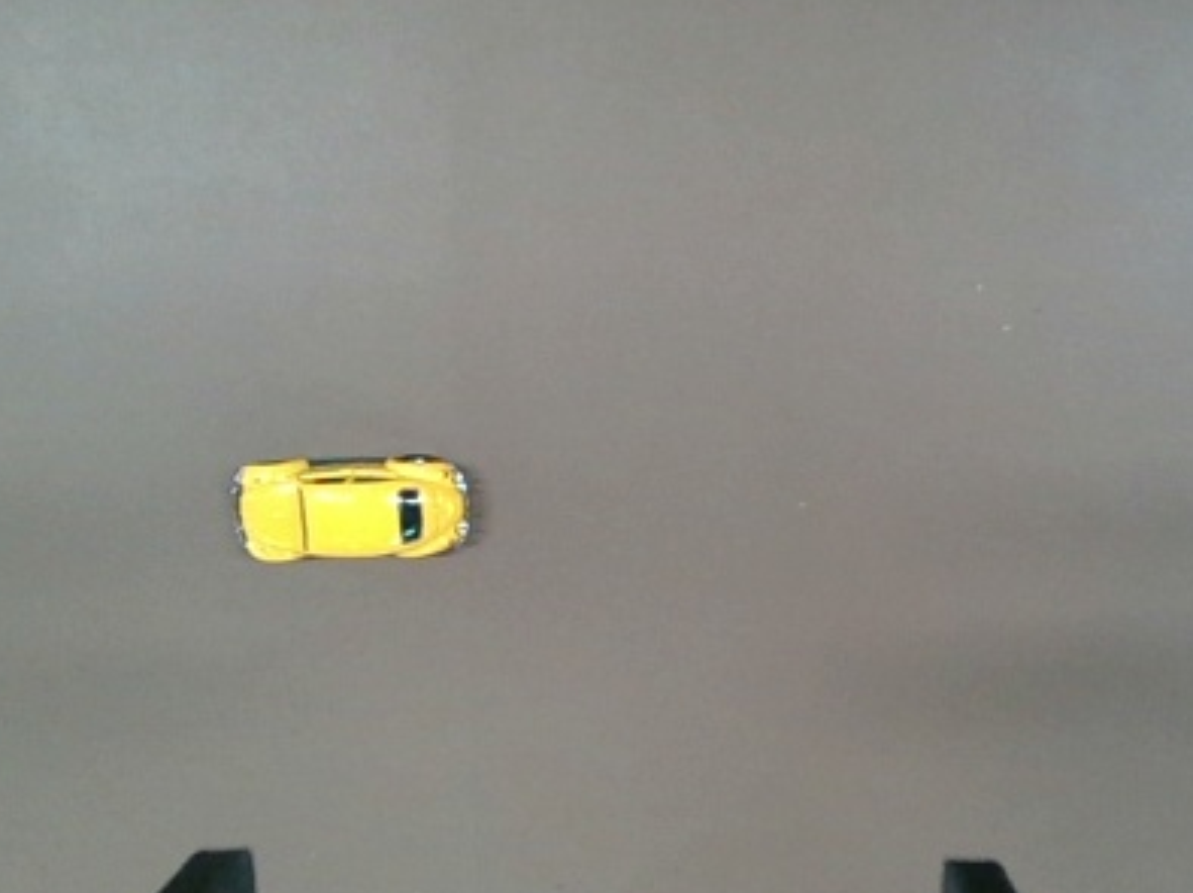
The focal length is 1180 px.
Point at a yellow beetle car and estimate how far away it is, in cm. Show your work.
Pixel: (398, 507)
Edges: (237, 511), (468, 505)
Apparent size = √((468 − 237)² + (511 − 505)²) = 231 px
Actual size ≈ 10.7 cm
Depth = focal length × actual size ÷ apparent size = 1180 × 10.7 ÷ 231 = 54.7 cm
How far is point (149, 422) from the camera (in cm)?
56.0
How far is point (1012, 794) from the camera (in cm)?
58.9
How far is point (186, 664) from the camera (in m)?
0.580
